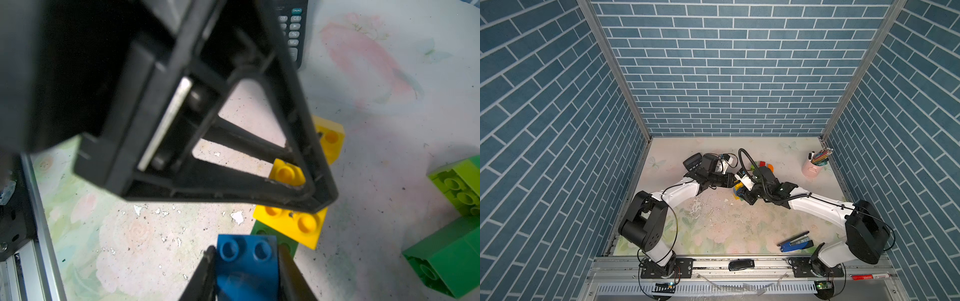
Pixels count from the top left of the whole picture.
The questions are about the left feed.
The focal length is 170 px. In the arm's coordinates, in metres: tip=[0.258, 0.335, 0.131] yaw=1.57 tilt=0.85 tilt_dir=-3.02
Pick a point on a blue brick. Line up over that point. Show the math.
Blue brick: at (247, 261)
Where the gripper would land: (243, 252)
Error right in the picture ≈ 0.004 m
Error up in the picture ≈ -0.002 m
Picture right, in the arm's axes = (cos(yaw), sin(yaw)) = (cos(1.57), sin(1.57)) = (0.001, 1.000)
Picture up, in the arm's axes = (-sin(yaw), cos(yaw)) = (-1.000, 0.001)
Move = error right × picture right + error up × picture up = 0.004 × (0.001, 1.000) + (-0.002) × (-1.000, 0.001) = (0.002, 0.004) m
Goal = tip + move = (0.258, 0.335) + (0.002, 0.004) = (0.260, 0.339) m
Length of the move = √(0.002² + 0.004²) = 0.004 m
Lined up before the move (within 0.02 m)? 0.004 < 0.02, so yes
